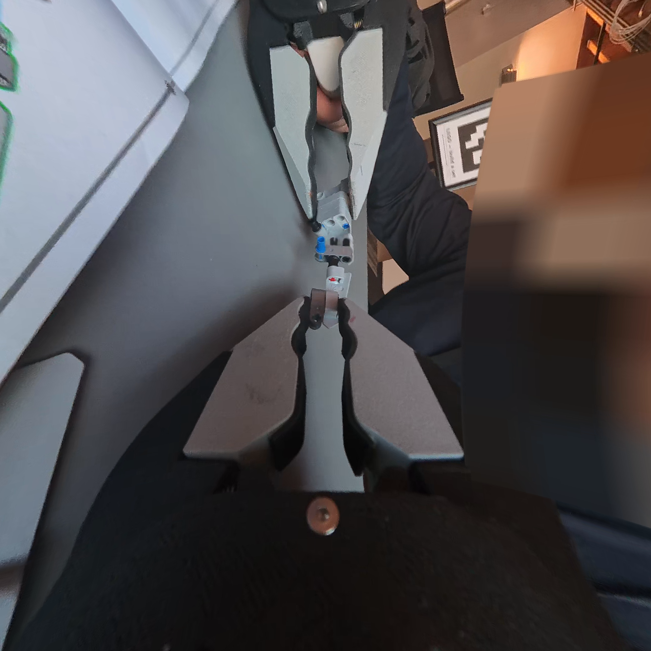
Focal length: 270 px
### Which is closer to where the photo was taken from, the spot at pixel 81,117 or the spot at pixel 140,354?
spot at pixel 81,117

### Range to the spot at pixel 636,553, in cm? Digits only.
21.3

### Give me the depth of the spot at pixel 567,17. In cm, please. Digits only.
373.9

### From the camera, how far is the spot at pixel 400,51, in cm? Digits only.
15.9

### I need the actual distance from the spot at pixel 400,51 to the spot at pixel 81,117, not the on-screen one. In cm, please. Digits only.
17.6

